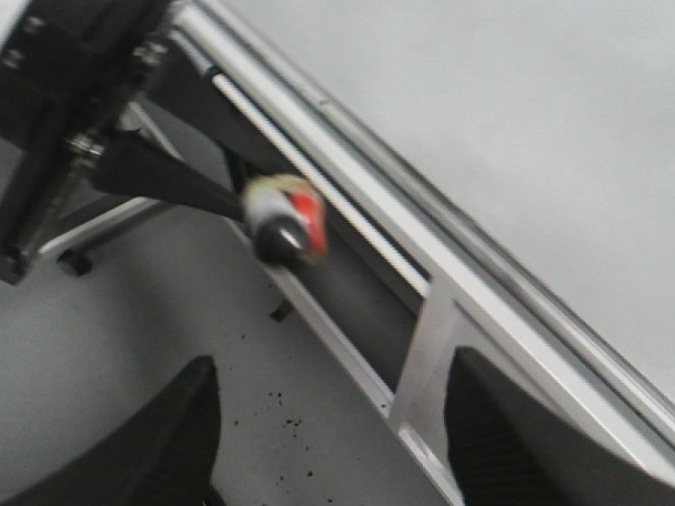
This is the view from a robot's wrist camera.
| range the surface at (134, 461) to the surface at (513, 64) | 19.5 cm |
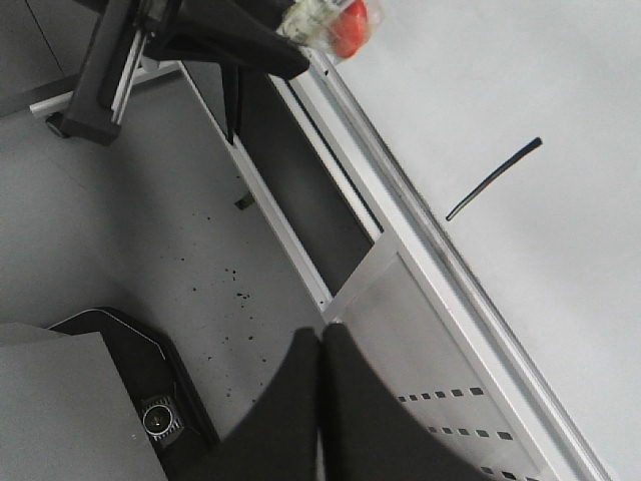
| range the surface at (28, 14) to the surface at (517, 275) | 101.8 cm |
